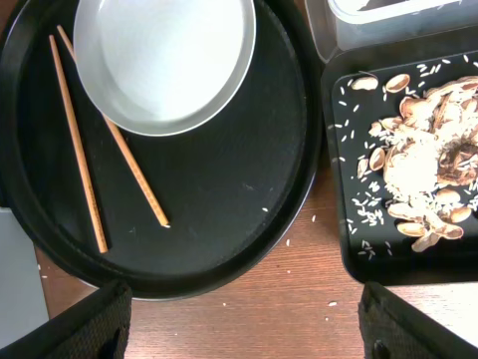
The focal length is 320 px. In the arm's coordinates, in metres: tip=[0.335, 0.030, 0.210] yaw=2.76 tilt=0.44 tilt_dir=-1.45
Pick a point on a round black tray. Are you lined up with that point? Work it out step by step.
Round black tray: pixel (229, 170)
Spot straight below the gripper: (293, 208)
Offset right in the image ≈ -0.064 m
Offset up in the image ≈ 0.034 m
Image right, in the arm's axes = (cos(yaw), sin(yaw)) = (cos(2.76), sin(2.76)) = (-0.928, 0.372)
Image up, in the arm's axes = (-sin(yaw), cos(yaw)) = (-0.372, -0.928)
Move = offset right * image right + offset up * image up = -0.064 * (-0.928, 0.372) + 0.034 * (-0.372, -0.928) = (0.047, -0.055) m
New position = tip + move = (0.335, 0.030) + (0.047, -0.055) = (0.382, -0.025) m
Length of the move = sqrt(0.047^2 + (-0.055)^2) = 0.072 m
Lined up (within 0.02 m)? 0.072 >= 0.02, so no
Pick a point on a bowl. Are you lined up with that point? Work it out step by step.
Bowl: pixel (164, 50)
Spot straight below the gripper: (293, 208)
Offset right in the image ≈ -0.131 m
Offset up in the image ≈ 0.153 m
Image right, in the arm's axes = (cos(yaw), sin(yaw)) = (cos(2.76), sin(2.76)) = (-0.928, 0.372)
Image up, in the arm's axes = (-sin(yaw), cos(yaw)) = (-0.372, -0.928)
Move = offset right * image right + offset up * image up = -0.131 * (-0.928, 0.372) + 0.153 * (-0.372, -0.928) = (0.065, -0.191) m
New position = tip + move = (0.335, 0.030) + (0.065, -0.191) = (0.400, -0.161) m
Length of the move = sqrt(0.065^2 + (-0.191)^2) = 0.202 m
Lined up (within 0.02 m)? 0.202 >= 0.02, so no
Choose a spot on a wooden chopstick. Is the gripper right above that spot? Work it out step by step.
Wooden chopstick: pixel (88, 185)
Spot straight below the gripper: (293, 208)
Offset right in the image ≈ -0.222 m
Offset up in the image ≈ 0.014 m
Image right, in the arm's axes = (cos(yaw), sin(yaw)) = (cos(2.76), sin(2.76)) = (-0.928, 0.372)
Image up, in the arm's axes = (-sin(yaw), cos(yaw)) = (-0.372, -0.928)
Move = offset right * image right + offset up * image up = -0.222 * (-0.928, 0.372) + 0.014 * (-0.372, -0.928) = (0.201, -0.096) m
New position = tip + move = (0.335, 0.030) + (0.201, -0.096) = (0.536, -0.066) m
Length of the move = sqrt(0.201^2 + (-0.096)^2) = 0.223 m
Lined up (within 0.02 m)? 0.223 >= 0.02, so no
